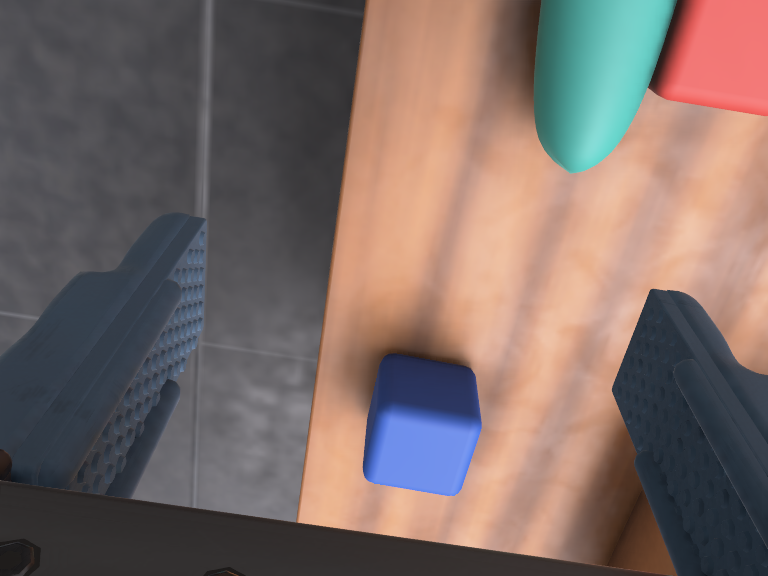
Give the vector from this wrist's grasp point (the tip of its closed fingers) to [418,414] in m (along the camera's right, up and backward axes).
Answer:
(0.008, -0.053, -0.160)

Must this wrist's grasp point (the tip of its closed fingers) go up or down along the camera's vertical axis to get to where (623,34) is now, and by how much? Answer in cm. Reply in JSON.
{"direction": "up", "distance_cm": 8.8}

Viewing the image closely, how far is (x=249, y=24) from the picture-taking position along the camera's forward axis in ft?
3.228

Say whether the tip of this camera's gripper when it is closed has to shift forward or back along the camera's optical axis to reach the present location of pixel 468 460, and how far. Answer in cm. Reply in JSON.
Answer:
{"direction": "forward", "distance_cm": 17.1}

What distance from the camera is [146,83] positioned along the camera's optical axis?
103.0cm

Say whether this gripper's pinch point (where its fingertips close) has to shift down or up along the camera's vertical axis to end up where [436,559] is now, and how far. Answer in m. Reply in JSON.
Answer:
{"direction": "down", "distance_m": 0.021}

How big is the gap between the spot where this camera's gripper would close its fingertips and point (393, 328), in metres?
0.195

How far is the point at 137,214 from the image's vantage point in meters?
1.134

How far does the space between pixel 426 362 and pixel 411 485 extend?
60 millimetres

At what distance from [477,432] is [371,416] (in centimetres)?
5.4

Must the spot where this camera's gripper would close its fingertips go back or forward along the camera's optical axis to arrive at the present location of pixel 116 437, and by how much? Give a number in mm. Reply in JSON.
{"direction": "back", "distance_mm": 46}

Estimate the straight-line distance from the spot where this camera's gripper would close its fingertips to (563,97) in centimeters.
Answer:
12.7

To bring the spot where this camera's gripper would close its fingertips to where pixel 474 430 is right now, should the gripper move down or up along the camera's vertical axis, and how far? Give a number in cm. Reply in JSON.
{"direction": "down", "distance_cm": 6.1}

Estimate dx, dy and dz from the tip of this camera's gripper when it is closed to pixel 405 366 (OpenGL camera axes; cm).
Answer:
(0.3, -3.4, -18.7)

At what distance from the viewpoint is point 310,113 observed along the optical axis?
3.419 ft

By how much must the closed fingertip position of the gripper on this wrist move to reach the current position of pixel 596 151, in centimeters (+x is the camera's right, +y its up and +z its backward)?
(6.8, 5.3, -9.5)

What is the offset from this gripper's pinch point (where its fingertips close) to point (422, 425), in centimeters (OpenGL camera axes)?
(0.9, -5.8, -16.0)

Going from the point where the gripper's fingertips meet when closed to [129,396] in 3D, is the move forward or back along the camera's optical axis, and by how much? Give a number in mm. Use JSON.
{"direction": "back", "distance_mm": 45}

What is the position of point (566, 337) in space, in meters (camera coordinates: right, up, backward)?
(0.091, -0.025, -0.346)
